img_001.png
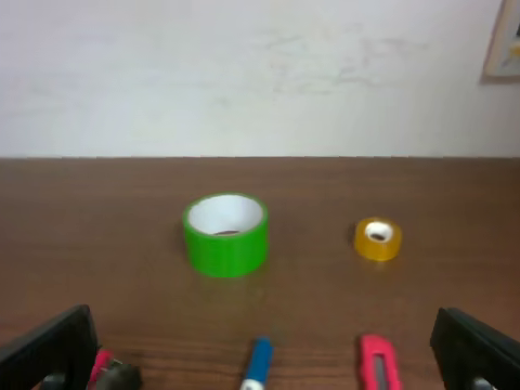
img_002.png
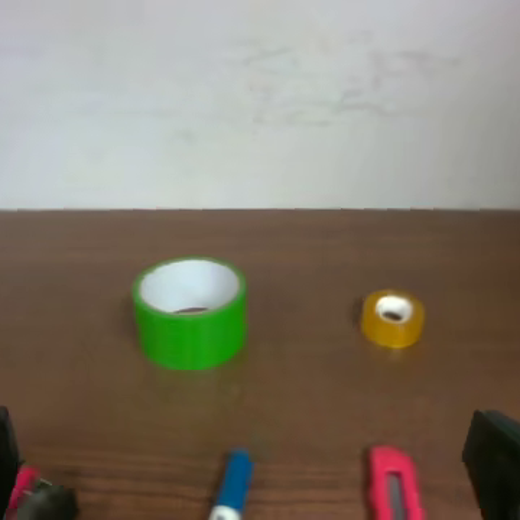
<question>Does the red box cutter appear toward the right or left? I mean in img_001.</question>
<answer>right</answer>
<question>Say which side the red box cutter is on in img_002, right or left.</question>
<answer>right</answer>
